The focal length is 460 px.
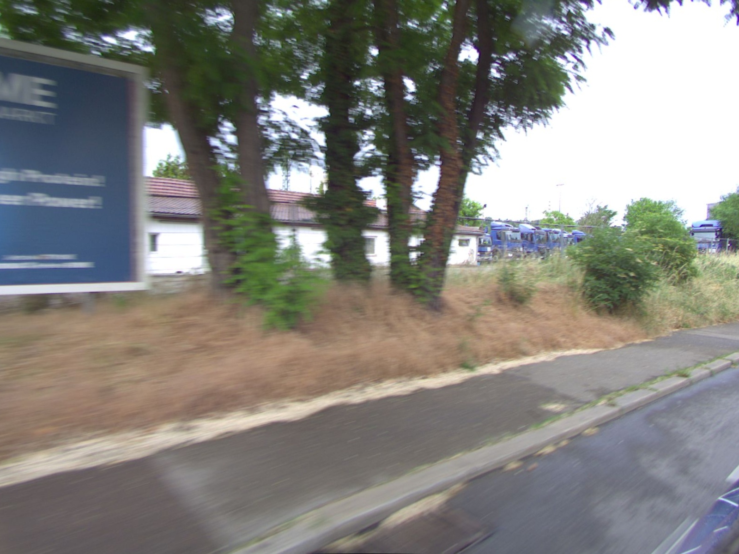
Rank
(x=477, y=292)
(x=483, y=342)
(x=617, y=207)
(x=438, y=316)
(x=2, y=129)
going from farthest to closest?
(x=617, y=207), (x=477, y=292), (x=438, y=316), (x=483, y=342), (x=2, y=129)

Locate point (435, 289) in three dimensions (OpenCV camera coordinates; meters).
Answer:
(1.13, 0.21, 7.84)

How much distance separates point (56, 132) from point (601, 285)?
11.1 meters

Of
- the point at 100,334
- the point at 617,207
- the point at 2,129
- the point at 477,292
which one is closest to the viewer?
the point at 100,334

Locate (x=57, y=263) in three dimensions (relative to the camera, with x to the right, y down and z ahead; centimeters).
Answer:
(-382, -16, 557)

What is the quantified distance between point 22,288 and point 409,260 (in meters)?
5.21

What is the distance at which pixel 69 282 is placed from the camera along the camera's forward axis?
5634mm

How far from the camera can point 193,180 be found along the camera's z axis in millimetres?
5701

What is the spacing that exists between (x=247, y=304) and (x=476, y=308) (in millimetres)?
4133

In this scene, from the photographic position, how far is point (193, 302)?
18.4 feet

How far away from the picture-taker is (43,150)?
541 cm

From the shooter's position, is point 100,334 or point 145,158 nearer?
point 100,334

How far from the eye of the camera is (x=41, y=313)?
19.1ft

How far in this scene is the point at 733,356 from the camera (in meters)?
8.16

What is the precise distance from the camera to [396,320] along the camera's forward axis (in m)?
6.84

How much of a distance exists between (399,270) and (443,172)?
1.66 m

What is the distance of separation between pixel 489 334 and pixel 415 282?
1452 millimetres

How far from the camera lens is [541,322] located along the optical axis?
8.77 m

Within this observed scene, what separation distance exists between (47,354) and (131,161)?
2696mm

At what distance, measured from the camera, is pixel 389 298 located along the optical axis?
716cm

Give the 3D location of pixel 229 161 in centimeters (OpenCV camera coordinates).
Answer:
(-164, -130, 533)

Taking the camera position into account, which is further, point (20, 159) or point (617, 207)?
point (617, 207)

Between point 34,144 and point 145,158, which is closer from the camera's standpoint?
point 34,144
